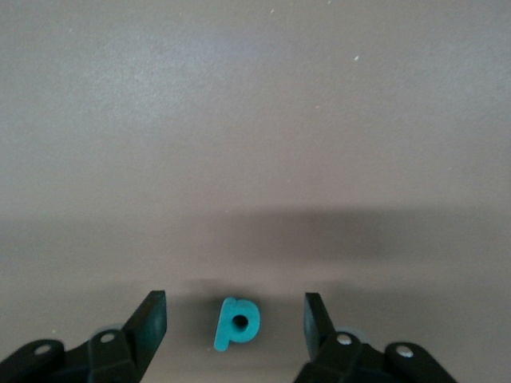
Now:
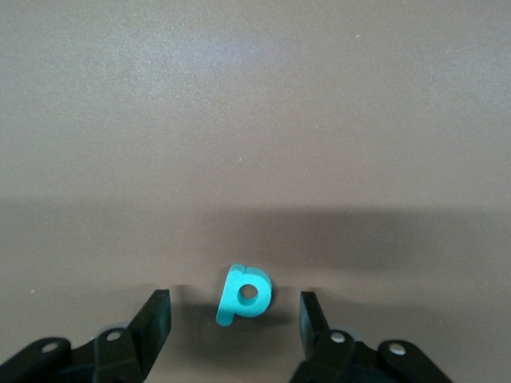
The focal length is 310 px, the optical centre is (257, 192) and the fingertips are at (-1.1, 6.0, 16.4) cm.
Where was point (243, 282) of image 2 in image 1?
[235, 313]
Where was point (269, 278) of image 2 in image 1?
[257, 305]
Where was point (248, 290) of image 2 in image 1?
[240, 319]
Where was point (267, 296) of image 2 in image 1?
[257, 323]
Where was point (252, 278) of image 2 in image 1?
[243, 309]
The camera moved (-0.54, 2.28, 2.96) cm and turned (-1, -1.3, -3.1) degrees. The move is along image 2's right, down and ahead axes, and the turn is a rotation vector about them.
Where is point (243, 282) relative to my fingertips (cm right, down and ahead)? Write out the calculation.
Same point in image 1: (235, 313)
Lens distortion: small, but there's too little parallax to triangulate reliably
Depth by eye ≈ 15.5 cm
Right of the camera = (x − centre x) × depth / focal length = (243 − 257) × 15.5 / 310 = -0.7 cm
Down from the camera = (y − centre y) × depth / focal length = (282 − 192) × 15.5 / 310 = 4.5 cm
Offset = (right, down, depth) − fingertips = (-0.7, 4.5, 15.5) − (-1.1, 6.0, 16.4) = (0.4, -1.5, -0.9) cm
If I closed now, would that point be between the fingertips? maybe
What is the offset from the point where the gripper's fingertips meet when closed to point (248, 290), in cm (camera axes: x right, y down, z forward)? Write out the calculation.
Same point in image 1: (240, 319)
Lens distortion: small
Without the rotation = (240, 319) rotated by (1, 1.3, 3.1) degrees = (240, 312)
Parallax in y = 312 − 290 = 22 px
Pixels from centre = 312 − 192 = 120 px
Depth = (focal length × move down − pixels from centre × move ahead) / parallax = (310 × 2.28 − 120 × 2.96) / 22 = (706.8 − 355.2) / 22 = 351.6 / 22 = 16.0 cm
Right of the camera = (x − centre x) × depth / focal length = (248 − 257) × 16.0 / 310 = -0.5 cm
Down from the camera = (y − centre y) × depth / focal length = (290 − 192) × 16.0 / 310 = 5.1 cm
Offset = (right, down, depth) − fingertips = (-0.5, 5.1, 16.0) − (-1.1, 6.0, 16.4) = (0.6, -0.9, -0.4) cm
If I closed now, would that point be between the fingertips? yes
